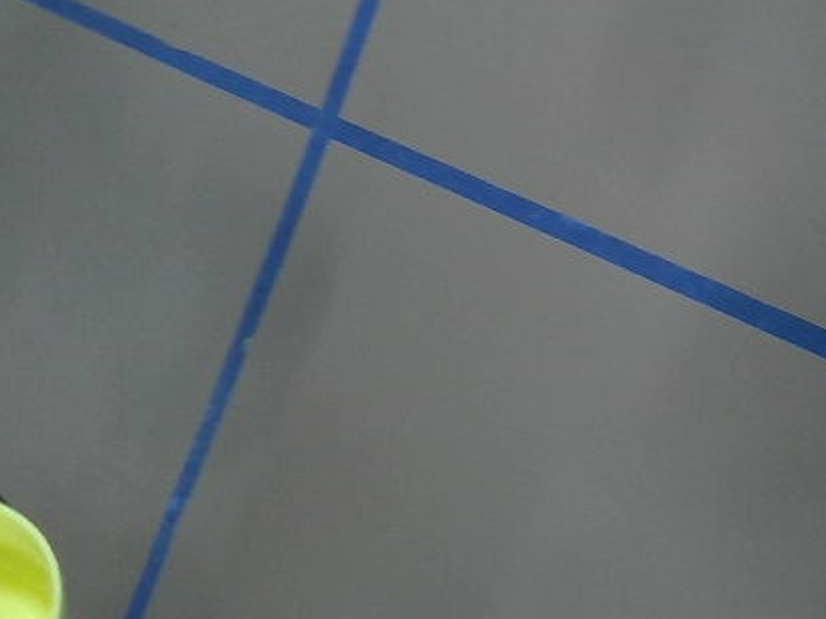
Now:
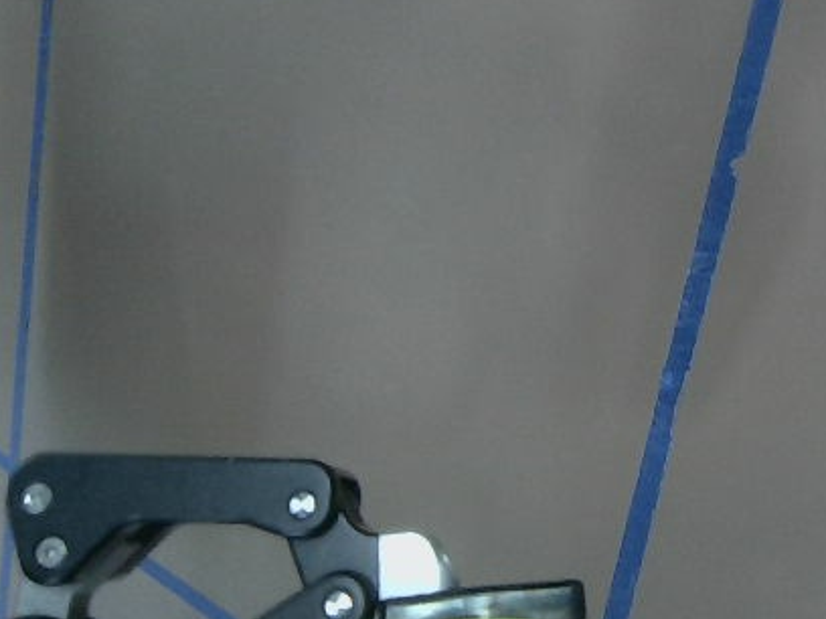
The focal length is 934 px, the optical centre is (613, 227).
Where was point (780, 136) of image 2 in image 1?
[277, 328]
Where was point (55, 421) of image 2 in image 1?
out of view
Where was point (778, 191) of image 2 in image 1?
[270, 368]
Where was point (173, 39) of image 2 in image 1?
out of view
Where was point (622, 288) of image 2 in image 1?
[151, 423]
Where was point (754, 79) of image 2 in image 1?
[267, 282]
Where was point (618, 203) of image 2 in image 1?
[160, 355]
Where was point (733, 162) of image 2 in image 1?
[244, 341]
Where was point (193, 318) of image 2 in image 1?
out of view
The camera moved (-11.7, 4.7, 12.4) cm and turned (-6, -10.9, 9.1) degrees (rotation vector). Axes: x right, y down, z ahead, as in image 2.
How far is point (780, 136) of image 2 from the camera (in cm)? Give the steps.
Same point in image 1: (277, 328)
Lens distortion: small
With the camera's turn undone = (277, 328) rotated by (6, 10.9, -9.1) degrees = (480, 263)
Disparity in x = 480 - 780 = -300 px
Pixels from centre = 480 - 613 = -133 px
Depth = (focal length * move right - pixels from centre * move ahead) / disparity = (934 * (-11.7) - (-133) * 12.4) / (-300) = (-10927.8 - (-1649.2)) / (-300) = -9278.6 / (-300) = 30.9 cm
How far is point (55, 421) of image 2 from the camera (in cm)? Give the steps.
Same point in image 1: out of view, so can't triangulate
Depth by eye: about 53.6 cm
